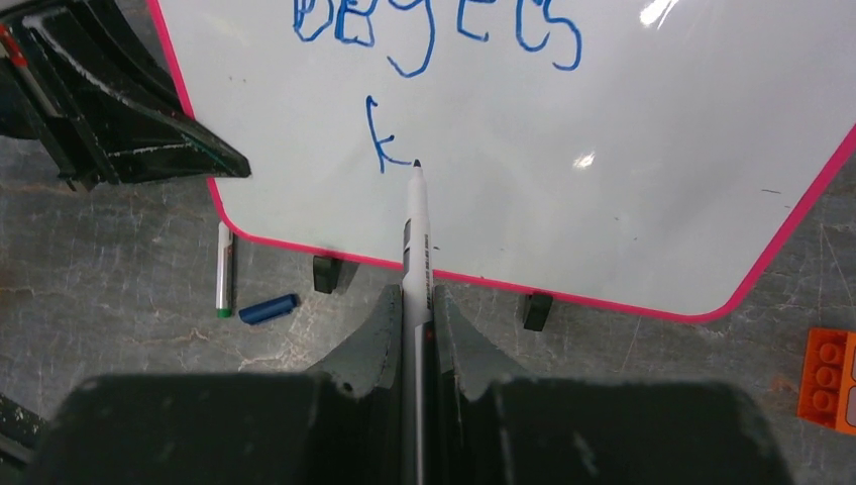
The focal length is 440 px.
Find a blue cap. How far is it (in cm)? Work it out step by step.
Position in the image: (269, 308)
Endpoints: (241, 319), (299, 300)
Apparent size = √((299 − 241)² + (319 − 300)²) = 61 px
Physical size ≈ 4.5 cm
Distance = focal length × physical size / apparent size = 440 × 4.5 / 61 = 32.5 cm
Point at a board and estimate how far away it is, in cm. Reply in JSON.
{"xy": [606, 162], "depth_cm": 22.6}
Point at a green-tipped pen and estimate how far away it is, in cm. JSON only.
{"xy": [224, 273], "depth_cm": 33.2}
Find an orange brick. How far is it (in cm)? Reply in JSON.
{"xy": [832, 379], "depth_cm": 28.7}
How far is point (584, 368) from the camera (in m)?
0.315
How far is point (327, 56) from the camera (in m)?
0.224
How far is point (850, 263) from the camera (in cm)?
31.2
